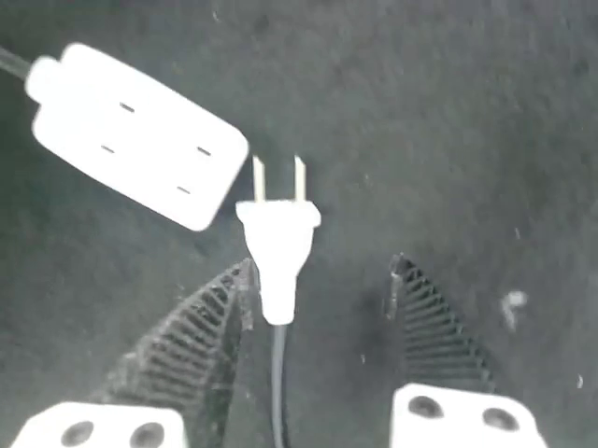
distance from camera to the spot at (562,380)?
Its depth is about 0.169 metres.
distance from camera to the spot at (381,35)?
Its depth is about 0.132 metres.
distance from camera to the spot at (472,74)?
Its depth is about 0.138 metres.
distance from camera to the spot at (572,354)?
Its depth is about 0.167 metres.
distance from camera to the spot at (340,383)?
Its depth is about 0.157 metres.
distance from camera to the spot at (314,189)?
Its depth is about 0.140 metres.
